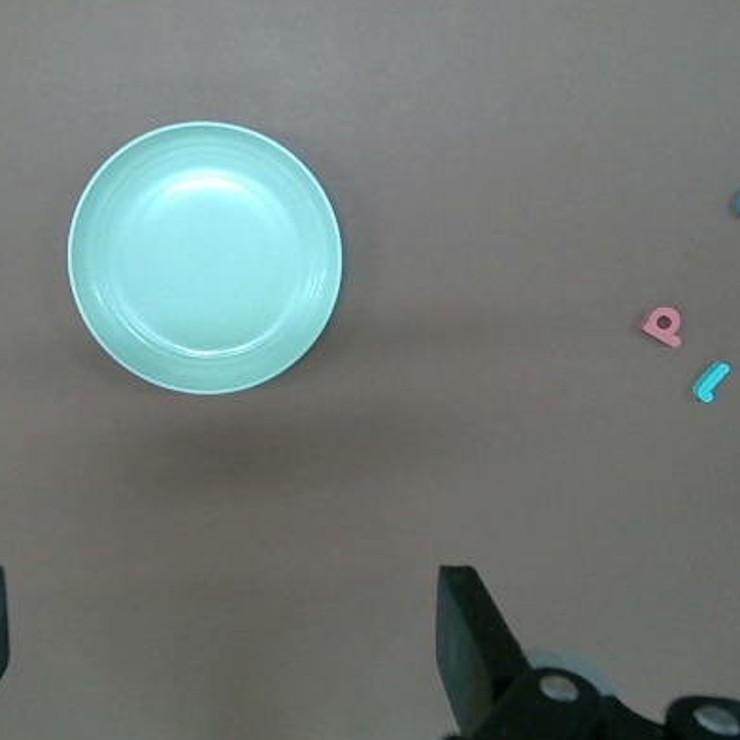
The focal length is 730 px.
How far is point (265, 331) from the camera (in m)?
0.55
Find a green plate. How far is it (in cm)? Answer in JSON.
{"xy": [202, 246], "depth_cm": 54.5}
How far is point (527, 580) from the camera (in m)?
0.59
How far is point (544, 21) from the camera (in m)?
0.52
